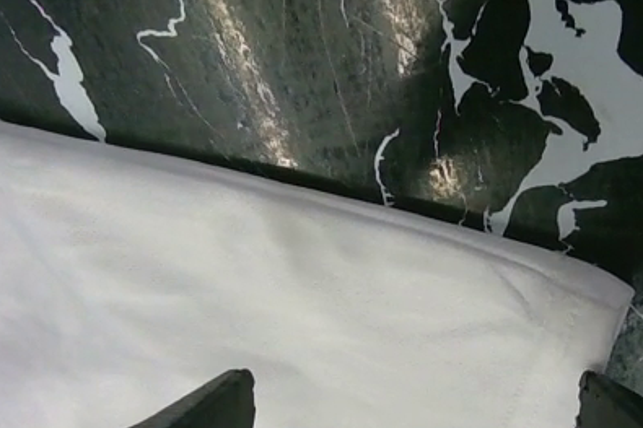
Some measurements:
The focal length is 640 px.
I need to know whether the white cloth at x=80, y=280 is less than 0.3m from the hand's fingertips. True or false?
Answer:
true
